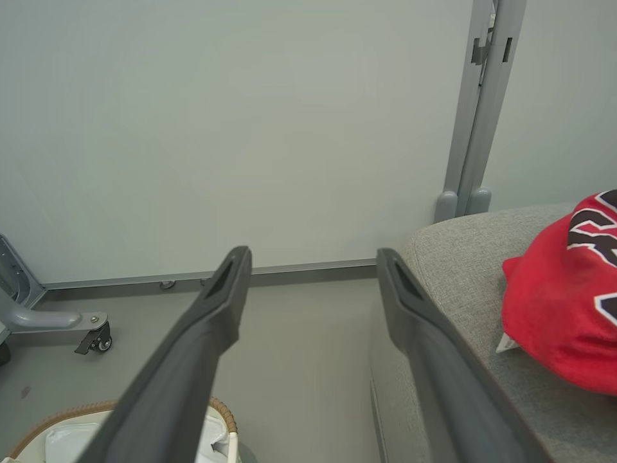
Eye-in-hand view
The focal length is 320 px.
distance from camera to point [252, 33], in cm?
Looks like 46.7 cm.
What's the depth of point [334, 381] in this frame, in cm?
The depth is 56.9 cm.
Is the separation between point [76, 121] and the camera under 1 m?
Yes
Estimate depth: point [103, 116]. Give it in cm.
Roughly 52.6 cm.
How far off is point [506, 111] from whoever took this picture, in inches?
That's 21.4 in.
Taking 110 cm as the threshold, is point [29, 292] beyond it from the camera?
No
